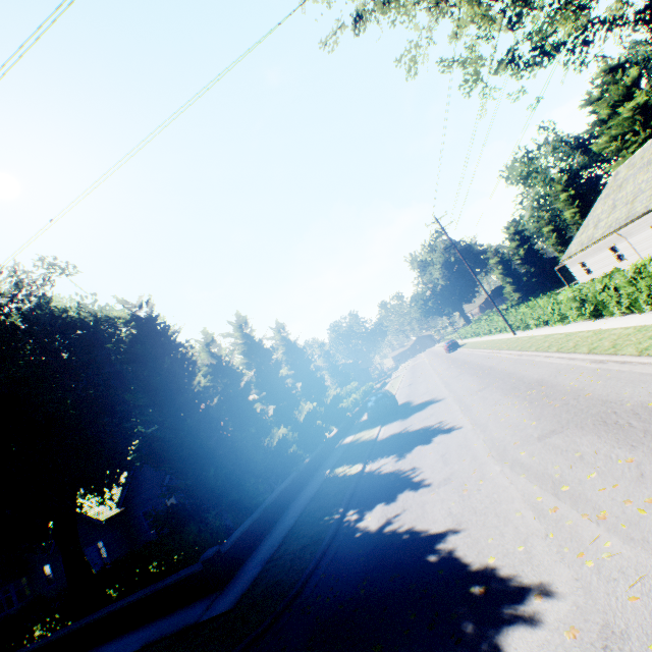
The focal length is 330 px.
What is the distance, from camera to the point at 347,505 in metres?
9.84

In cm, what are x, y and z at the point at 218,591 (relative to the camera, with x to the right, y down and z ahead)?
(-283, 700, 859)

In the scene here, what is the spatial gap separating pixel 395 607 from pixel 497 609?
5.08 ft

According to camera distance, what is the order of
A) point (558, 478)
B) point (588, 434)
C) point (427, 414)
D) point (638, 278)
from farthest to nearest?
point (427, 414) > point (638, 278) > point (588, 434) > point (558, 478)

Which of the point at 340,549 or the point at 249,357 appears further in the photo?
the point at 249,357

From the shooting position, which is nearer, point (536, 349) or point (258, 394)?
point (536, 349)

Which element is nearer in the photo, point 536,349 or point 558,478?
point 558,478

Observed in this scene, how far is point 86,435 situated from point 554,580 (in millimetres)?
14577

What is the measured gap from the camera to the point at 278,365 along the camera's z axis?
70.3 ft

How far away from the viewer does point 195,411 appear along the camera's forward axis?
43.1ft

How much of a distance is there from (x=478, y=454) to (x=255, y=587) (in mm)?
6252

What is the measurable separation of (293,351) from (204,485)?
1655 centimetres

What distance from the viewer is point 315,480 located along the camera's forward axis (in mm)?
14961

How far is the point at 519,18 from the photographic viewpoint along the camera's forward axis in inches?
480

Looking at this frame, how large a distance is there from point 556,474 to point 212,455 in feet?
35.4

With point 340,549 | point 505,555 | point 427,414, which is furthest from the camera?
point 427,414

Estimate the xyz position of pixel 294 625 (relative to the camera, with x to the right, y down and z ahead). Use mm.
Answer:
(-534, 5141, 5605)

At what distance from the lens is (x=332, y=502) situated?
10.5m

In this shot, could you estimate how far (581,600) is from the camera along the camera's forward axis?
3402 mm

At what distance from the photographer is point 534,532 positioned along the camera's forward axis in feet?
15.3

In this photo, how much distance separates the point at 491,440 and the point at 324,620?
5857 mm

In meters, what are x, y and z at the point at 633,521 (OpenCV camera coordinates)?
(3.75, 2.38, 3.98)

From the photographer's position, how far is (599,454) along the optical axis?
560cm
